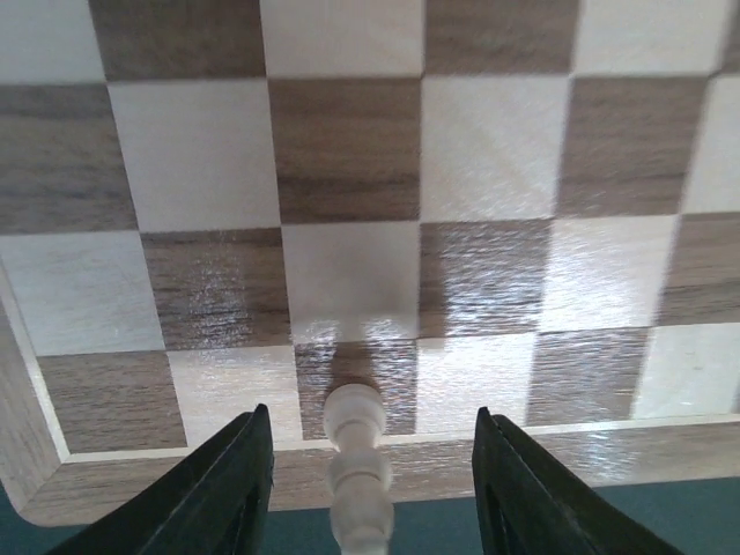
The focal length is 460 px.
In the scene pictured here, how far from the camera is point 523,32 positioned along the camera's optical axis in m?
0.088

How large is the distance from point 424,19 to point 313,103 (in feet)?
0.087

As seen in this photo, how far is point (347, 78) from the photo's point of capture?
0.291 ft

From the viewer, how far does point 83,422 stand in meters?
0.115

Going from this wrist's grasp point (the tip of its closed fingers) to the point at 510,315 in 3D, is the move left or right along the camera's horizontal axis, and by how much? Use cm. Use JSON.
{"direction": "right", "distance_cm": 3.4}

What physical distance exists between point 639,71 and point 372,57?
55 millimetres

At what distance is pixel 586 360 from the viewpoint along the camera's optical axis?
11.8 cm

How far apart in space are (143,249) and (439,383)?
0.078m

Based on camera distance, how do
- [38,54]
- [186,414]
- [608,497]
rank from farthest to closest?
[608,497], [186,414], [38,54]

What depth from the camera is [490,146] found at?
96mm

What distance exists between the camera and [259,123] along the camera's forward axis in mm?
91

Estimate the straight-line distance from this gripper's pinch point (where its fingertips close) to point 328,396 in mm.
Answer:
24

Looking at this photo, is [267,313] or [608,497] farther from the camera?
[608,497]

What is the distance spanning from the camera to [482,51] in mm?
89

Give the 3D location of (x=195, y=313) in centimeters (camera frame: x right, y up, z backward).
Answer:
(-4.1, -0.8, -10.6)

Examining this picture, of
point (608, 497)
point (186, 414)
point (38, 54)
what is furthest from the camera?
point (608, 497)

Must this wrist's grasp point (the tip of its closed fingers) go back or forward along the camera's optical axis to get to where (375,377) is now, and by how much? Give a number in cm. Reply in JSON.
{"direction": "forward", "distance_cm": 2.0}

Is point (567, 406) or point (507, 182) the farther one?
point (567, 406)

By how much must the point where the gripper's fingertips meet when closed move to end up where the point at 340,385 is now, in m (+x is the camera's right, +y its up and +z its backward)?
(-0.009, 0.006, -0.021)

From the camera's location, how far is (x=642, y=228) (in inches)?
4.14

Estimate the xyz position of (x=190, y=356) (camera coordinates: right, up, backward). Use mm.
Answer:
(-44, -19, -110)

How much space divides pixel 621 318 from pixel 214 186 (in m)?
0.103

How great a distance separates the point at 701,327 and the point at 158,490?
0.129 metres

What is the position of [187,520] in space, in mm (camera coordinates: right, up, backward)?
(-23, -30, -56)

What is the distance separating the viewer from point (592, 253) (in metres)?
0.107
